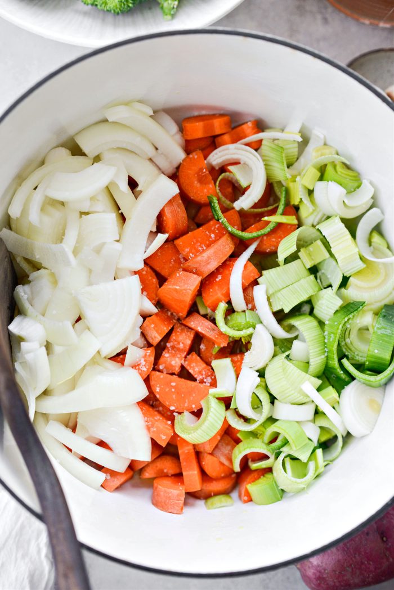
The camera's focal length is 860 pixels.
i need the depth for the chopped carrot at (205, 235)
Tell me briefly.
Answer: The distance between the lens and the chopped carrot at (205, 235) is 49.5 centimeters.
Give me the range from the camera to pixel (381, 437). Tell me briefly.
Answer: The range from the camera to pixel (381, 437) is 47.3 centimeters.
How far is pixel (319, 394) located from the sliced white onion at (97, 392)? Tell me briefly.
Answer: Pixel (319, 394) and the sliced white onion at (97, 392) sit about 12.6 centimeters from each other.
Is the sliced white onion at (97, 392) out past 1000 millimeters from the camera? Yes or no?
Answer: no
